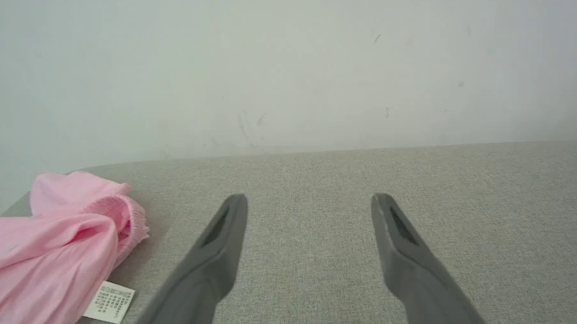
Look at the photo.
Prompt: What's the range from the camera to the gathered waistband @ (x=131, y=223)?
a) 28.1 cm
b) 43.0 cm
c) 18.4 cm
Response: a)

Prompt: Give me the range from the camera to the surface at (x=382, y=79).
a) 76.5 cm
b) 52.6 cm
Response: b)

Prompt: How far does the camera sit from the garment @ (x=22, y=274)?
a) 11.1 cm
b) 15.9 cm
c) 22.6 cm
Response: c)

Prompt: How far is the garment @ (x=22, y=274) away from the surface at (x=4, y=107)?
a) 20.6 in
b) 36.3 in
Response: a)

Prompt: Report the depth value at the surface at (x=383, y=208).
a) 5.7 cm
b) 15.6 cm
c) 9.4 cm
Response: c)

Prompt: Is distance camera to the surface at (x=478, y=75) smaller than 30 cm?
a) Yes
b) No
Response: b)

